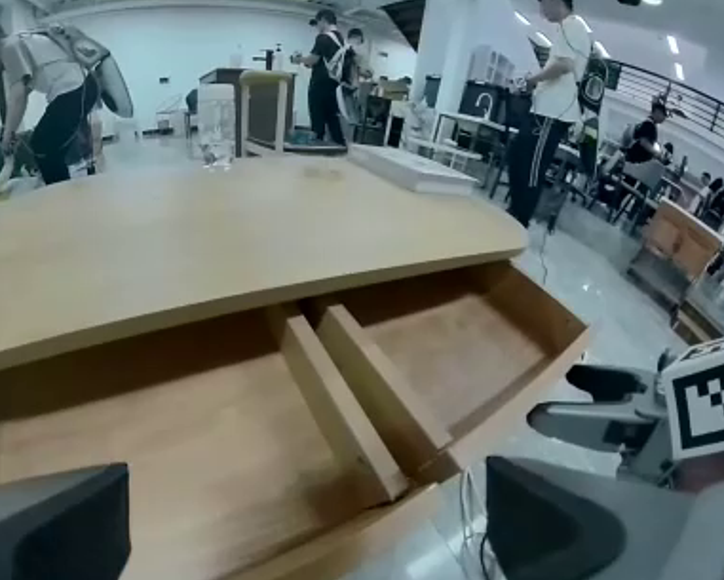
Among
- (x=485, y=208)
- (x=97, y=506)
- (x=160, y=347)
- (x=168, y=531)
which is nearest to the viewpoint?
(x=97, y=506)

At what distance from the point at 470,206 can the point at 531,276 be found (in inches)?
7.16

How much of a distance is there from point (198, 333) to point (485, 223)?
0.444m

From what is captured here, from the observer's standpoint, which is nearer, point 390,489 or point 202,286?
point 390,489

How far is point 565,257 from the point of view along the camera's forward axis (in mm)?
2103

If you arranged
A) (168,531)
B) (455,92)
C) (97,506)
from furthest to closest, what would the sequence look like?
(455,92), (168,531), (97,506)

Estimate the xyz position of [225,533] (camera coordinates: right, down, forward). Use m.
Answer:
(-0.091, 0.170, 0.143)

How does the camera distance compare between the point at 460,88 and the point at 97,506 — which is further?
the point at 460,88

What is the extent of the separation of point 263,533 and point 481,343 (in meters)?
0.341

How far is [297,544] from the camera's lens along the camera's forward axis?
15.2 centimetres

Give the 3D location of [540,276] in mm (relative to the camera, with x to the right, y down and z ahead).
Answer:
(1062, -98, 1624)

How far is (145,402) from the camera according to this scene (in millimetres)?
195

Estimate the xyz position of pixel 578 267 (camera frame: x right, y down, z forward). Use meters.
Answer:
(1.655, -0.209, 2.002)

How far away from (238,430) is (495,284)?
0.434 m

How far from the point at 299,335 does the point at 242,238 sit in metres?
0.110

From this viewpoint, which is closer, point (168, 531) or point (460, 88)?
point (168, 531)

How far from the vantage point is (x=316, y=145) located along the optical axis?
1112 millimetres

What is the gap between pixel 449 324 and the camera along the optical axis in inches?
15.47

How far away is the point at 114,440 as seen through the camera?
16.1 cm

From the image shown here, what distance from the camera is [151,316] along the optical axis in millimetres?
152

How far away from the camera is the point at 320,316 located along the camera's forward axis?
261mm

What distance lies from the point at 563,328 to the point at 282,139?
997 mm

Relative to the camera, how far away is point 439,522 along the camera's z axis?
44.9 centimetres
